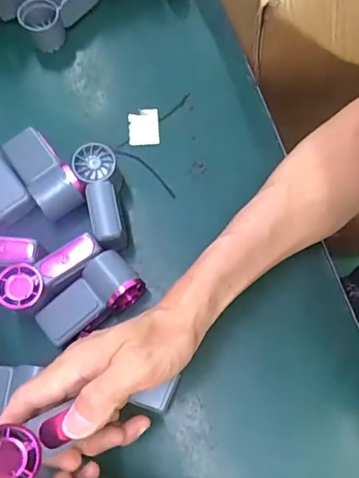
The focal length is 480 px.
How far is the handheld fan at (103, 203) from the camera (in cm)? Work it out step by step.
Edge pixels: (87, 143), (122, 250)
True span ≈ 10.5 cm
Span in pixels = sqrt((122 - 87)^2 + (250 - 143)^2) = 113 px
Distance = focal length * true span / span in pixels = 480 * 10.5 / 113 = 44.6 cm
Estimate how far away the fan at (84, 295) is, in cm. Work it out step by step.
Edge pixels: (46, 337), (131, 267)
True span ≈ 9.8 cm
Span in pixels = sqrt((131 - 46)^2 + (337 - 267)^2) = 110 px
Distance = focal length * true span / span in pixels = 480 * 9.8 / 110 = 42.8 cm
